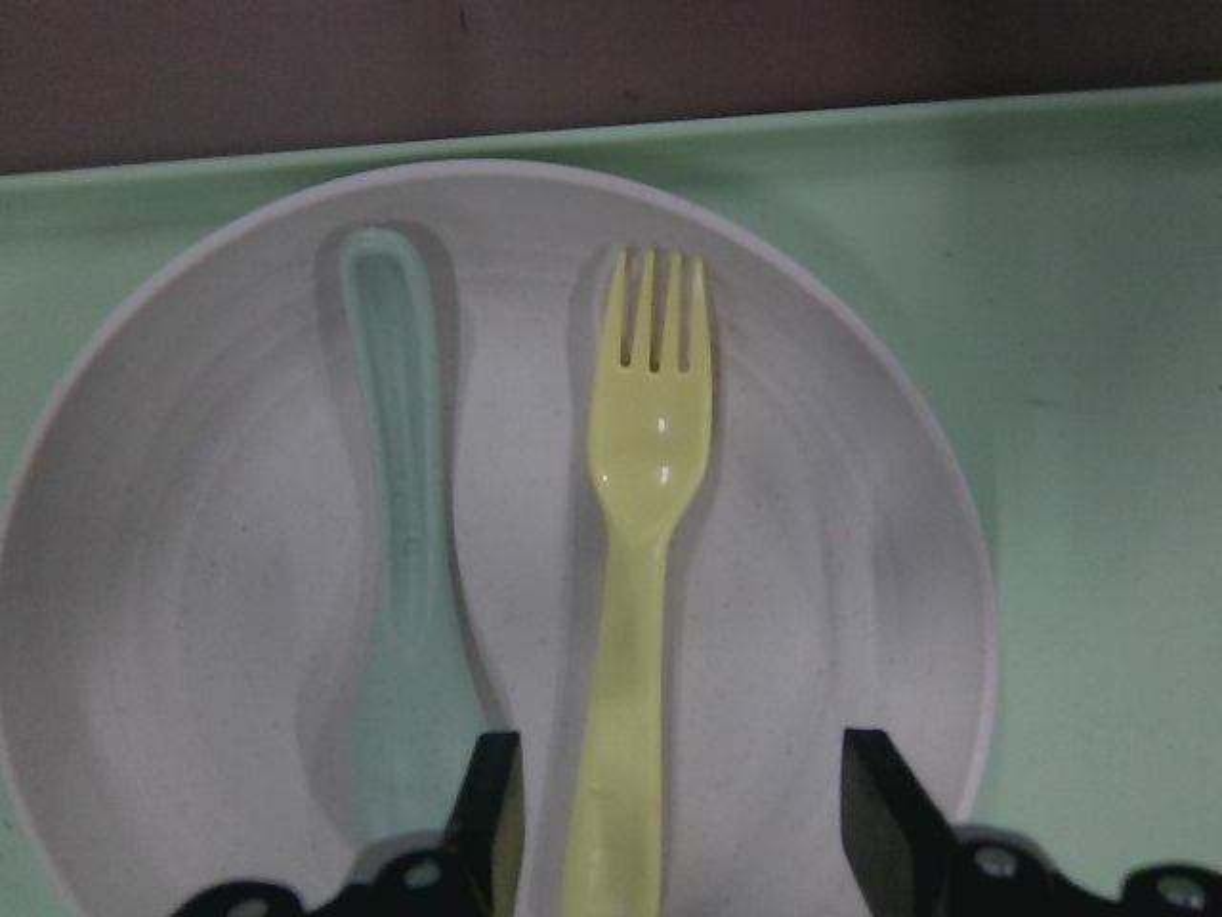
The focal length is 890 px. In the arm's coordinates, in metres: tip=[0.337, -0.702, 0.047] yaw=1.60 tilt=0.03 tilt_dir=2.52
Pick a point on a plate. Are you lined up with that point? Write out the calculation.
Plate: at (188, 574)
Where the gripper would land: (667, 712)
Offset right in the picture ≈ -0.103 m
Offset up in the picture ≈ 0.034 m
Picture right, in the arm's axes = (cos(yaw), sin(yaw)) = (cos(1.60), sin(1.60)) = (-0.029, 1.000)
Picture up, in the arm's axes = (-sin(yaw), cos(yaw)) = (-1.000, -0.029)
Move = offset right × picture right + offset up × picture up = -0.103 × (-0.029, 1.000) + 0.034 × (-1.000, -0.029) = (-0.031, -0.104) m
Goal = tip + move = (0.337, -0.702) + (-0.031, -0.104) = (0.306, -0.806) m
Length of the move = √((-0.031)² + (-0.104)²) = 0.109 m
Lined up (within 0.02 m)? 0.109 ≥ 0.02, so no
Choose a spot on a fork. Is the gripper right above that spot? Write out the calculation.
Fork: at (652, 409)
Where the gripper would land: (667, 712)
Offset right in the picture ≈ -0.002 m
Offset up in the picture ≈ 0.067 m
Picture right, in the arm's axes = (cos(yaw), sin(yaw)) = (cos(1.60), sin(1.60)) = (-0.029, 1.000)
Picture up, in the arm's axes = (-sin(yaw), cos(yaw)) = (-1.000, -0.029)
Move = offset right × picture right + offset up × picture up = -0.002 × (-0.029, 1.000) + 0.067 × (-1.000, -0.029) = (-0.067, -0.004) m
Goal = tip + move = (0.337, -0.702) + (-0.067, -0.004) = (0.270, -0.706) m
Length of the move = √((-0.067)² + (-0.004)²) = 0.067 m
Lined up (within 0.02 m)? 0.067 ≥ 0.02, so no
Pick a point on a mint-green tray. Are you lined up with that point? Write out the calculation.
Mint-green tray: at (1024, 243)
Where the gripper would land: (667, 712)
Offset right in the picture ≈ 0.080 m
Offset up in the picture ≈ 0.101 m
Picture right, in the arm's axes = (cos(yaw), sin(yaw)) = (cos(1.60), sin(1.60)) = (-0.029, 1.000)
Picture up, in the arm's axes = (-sin(yaw), cos(yaw)) = (-1.000, -0.029)
Move = offset right × picture right + offset up × picture up = 0.080 × (-0.029, 1.000) + 0.101 × (-1.000, -0.029) = (-0.103, 0.077) m
Goal = tip + move = (0.337, -0.702) + (-0.103, 0.077) = (0.234, -0.625) m
Length of the move = √((-0.103)² + 0.077²) = 0.129 m
Lined up (within 0.02 m)? 0.129 ≥ 0.02, so no
